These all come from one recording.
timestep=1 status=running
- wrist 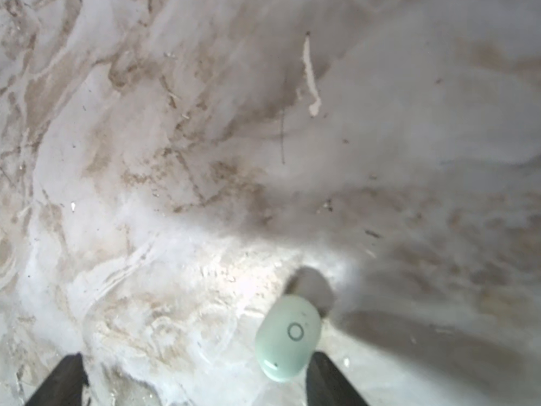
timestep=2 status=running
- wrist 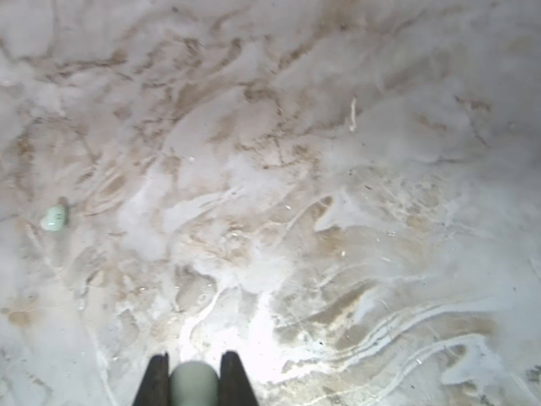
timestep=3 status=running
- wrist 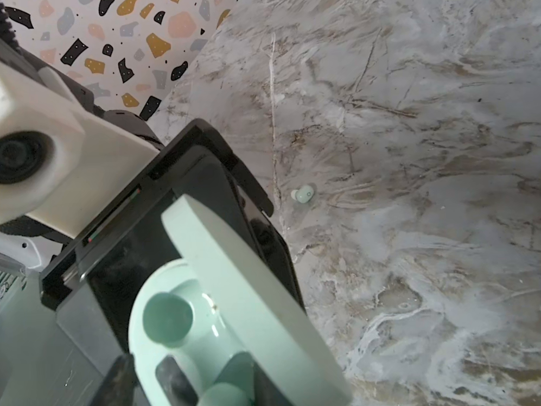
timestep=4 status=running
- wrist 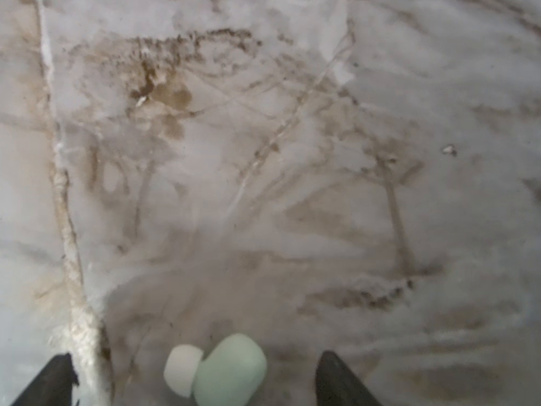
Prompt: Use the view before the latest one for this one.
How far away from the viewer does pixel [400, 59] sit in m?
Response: That's 0.459m.

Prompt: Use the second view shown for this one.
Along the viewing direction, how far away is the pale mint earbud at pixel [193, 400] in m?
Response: Somewhere near 0.085m.

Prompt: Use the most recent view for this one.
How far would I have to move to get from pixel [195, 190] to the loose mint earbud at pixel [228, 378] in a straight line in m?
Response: Roughly 0.048m in a straight line.

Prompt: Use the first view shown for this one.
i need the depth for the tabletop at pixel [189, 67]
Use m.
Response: It's 0.107m away.

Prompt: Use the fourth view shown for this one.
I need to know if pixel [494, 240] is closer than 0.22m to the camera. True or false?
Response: true

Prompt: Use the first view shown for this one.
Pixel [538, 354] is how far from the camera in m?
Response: That's 0.099m.

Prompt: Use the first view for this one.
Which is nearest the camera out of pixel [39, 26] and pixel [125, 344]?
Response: Pixel [39, 26], it seems.

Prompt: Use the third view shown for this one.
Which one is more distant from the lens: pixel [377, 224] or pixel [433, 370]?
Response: Pixel [377, 224], I'd say.

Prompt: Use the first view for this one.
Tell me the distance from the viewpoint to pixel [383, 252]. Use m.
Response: Approximately 0.104m.

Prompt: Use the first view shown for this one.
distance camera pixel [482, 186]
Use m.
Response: That's 0.092m.

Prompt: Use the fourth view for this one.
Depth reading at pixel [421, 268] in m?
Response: It's roughly 0.118m from the lens.

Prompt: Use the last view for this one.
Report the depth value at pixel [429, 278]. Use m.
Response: Pixel [429, 278] sits about 0.118m away.

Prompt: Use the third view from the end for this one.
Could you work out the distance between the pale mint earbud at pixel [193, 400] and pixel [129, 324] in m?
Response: Roughly 0.215m in a straight line.

